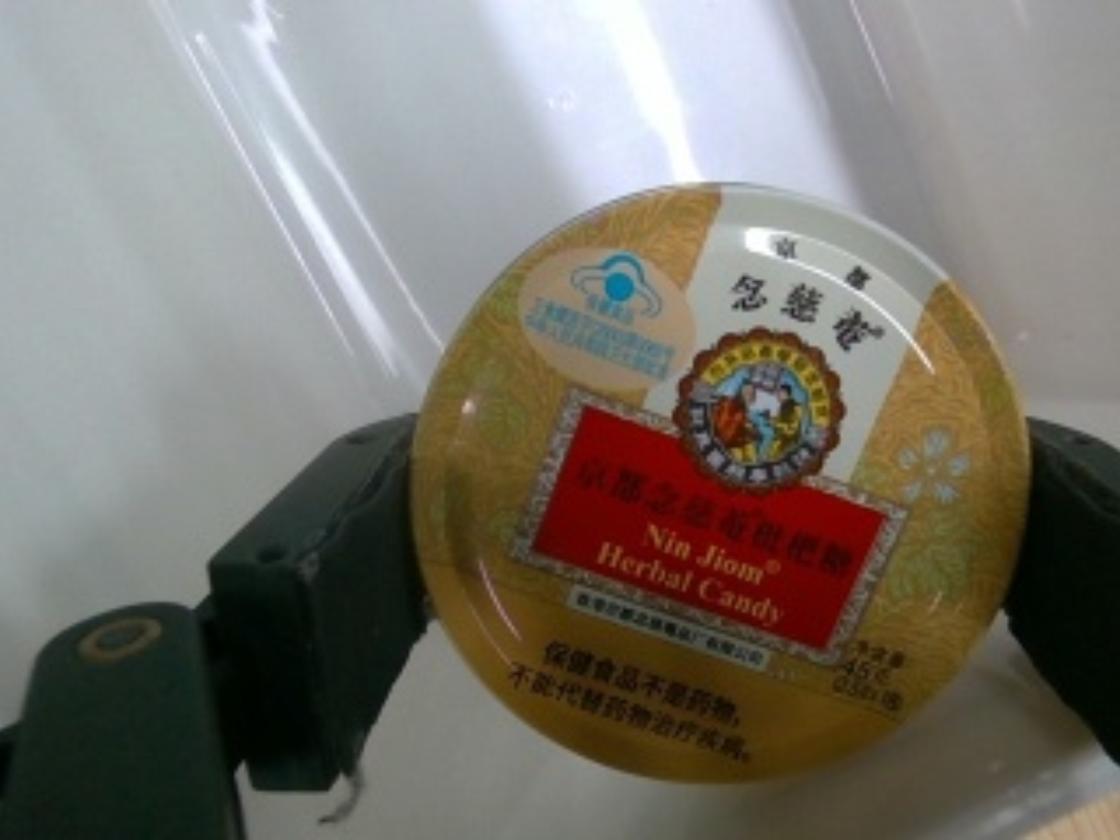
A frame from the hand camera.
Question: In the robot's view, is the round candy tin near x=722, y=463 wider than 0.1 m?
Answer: no

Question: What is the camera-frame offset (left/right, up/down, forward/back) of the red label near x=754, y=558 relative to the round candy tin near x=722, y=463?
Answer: 0.003 m right, 0.009 m down, 0.003 m forward

